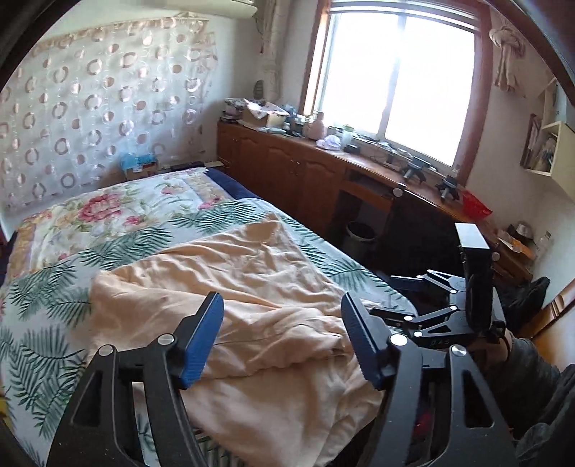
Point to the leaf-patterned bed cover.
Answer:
(47, 298)

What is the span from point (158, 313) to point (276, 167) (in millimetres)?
1553

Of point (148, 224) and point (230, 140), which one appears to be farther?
point (230, 140)

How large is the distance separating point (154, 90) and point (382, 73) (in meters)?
1.847

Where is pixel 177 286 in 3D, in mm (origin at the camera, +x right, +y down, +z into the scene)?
(-151, 65, 295)

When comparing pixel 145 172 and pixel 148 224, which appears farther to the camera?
pixel 145 172

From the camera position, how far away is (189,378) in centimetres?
6.5

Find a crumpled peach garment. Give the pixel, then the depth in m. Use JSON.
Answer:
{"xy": [251, 286], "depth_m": 0.321}

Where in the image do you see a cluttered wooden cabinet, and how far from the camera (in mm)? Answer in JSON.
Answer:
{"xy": [288, 169], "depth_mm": 1553}

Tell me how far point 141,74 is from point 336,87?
1.660 m

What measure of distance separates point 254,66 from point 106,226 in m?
2.113

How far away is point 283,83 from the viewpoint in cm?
173.4

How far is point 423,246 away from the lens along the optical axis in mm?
692

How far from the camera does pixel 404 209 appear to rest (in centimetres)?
68.9

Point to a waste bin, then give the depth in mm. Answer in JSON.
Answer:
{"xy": [359, 236], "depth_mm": 1487}

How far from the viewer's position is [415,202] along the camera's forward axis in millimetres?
648

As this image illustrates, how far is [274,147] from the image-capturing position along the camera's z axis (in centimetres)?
157.5

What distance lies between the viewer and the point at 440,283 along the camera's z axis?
0.257 m

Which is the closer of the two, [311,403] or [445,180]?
[311,403]

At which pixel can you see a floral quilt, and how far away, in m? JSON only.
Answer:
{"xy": [107, 207], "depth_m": 0.872}

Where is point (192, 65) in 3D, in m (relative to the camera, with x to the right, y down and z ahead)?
(-0.790, -1.562, 1.393)

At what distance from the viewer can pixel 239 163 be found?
1918mm
